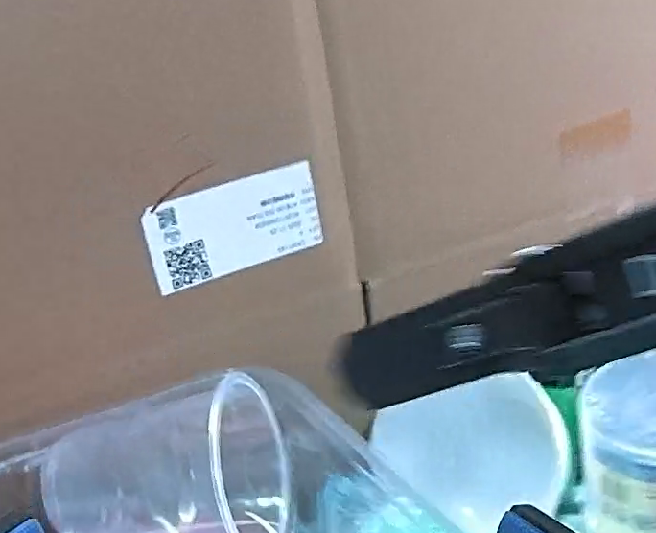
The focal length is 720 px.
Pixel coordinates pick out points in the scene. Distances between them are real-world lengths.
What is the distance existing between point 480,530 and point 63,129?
0.869ft

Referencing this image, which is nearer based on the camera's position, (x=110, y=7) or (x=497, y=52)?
(x=110, y=7)

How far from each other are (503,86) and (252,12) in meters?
0.145

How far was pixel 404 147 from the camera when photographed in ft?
1.144

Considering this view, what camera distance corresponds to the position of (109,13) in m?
0.269

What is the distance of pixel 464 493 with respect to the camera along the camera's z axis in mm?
346

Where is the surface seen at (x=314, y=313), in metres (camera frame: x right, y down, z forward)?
(-0.007, 0.023, 0.347)

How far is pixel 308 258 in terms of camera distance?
0.339m

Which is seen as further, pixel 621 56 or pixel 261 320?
pixel 621 56

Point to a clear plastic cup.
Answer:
[169, 472]

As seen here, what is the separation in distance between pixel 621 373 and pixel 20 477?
11.08 inches

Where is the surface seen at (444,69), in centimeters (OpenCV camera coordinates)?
(5.9, -9.9, 34.8)

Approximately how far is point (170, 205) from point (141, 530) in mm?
135

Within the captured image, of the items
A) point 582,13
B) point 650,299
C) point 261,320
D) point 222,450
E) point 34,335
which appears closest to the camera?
point 650,299

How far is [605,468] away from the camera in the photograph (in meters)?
0.292

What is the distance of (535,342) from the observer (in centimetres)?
10.8

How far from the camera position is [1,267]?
0.274 metres

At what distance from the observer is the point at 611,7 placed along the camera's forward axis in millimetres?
394
